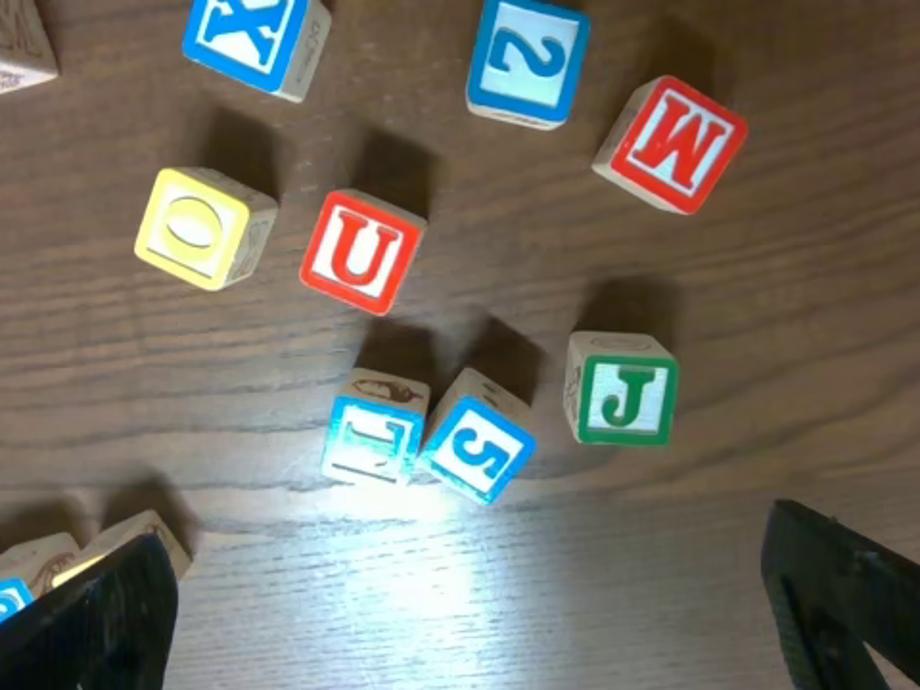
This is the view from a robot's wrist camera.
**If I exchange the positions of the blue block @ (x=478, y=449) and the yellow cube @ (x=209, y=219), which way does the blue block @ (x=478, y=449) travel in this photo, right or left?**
Left

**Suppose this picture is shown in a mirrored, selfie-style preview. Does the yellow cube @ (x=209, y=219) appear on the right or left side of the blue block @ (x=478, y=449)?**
Right

